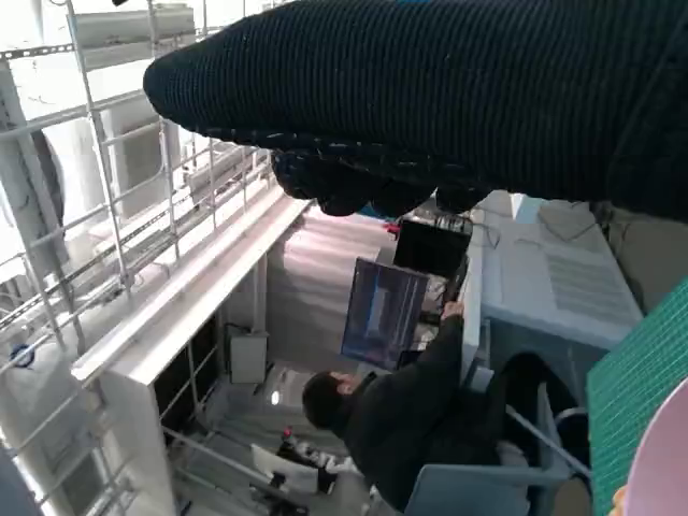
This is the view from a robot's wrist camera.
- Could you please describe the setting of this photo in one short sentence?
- It is an indoor workspace with a pale floor and white metal racks or railings.
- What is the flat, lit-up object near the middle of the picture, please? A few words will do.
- A computer screen
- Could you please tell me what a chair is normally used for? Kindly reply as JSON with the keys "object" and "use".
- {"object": "chair", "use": "sitting on"}
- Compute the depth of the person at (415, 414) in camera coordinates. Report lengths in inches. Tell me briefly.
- Depth: 47 inches.
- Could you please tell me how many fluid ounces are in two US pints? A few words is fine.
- 32 US fluid ounces
